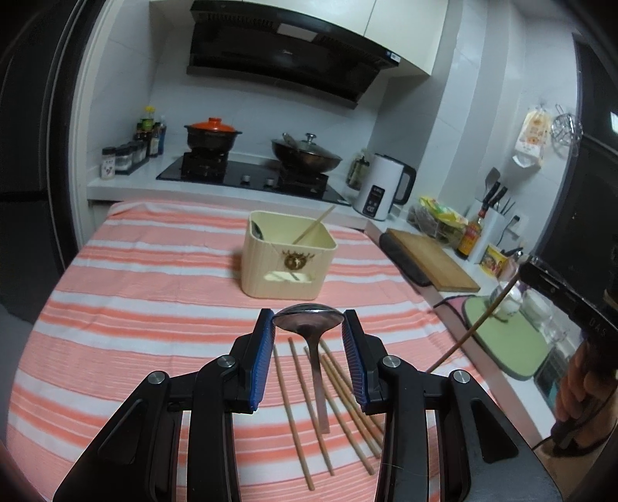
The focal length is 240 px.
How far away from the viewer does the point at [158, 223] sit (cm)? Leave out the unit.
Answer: 54.8
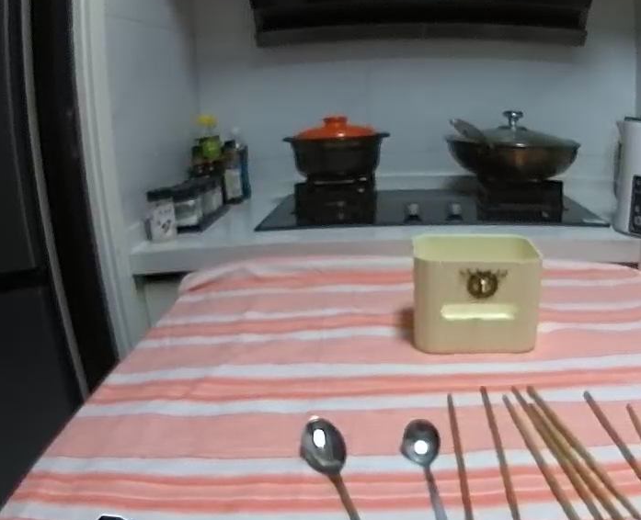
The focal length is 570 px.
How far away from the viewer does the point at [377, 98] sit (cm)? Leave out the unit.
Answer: 155.7
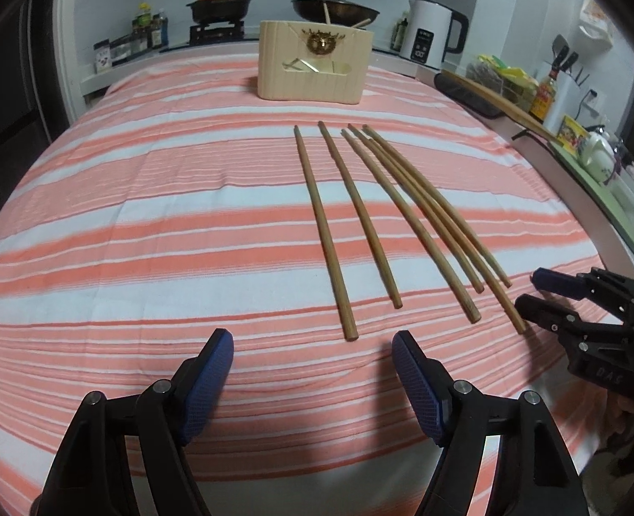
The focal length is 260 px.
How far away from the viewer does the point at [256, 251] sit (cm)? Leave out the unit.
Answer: 15.3
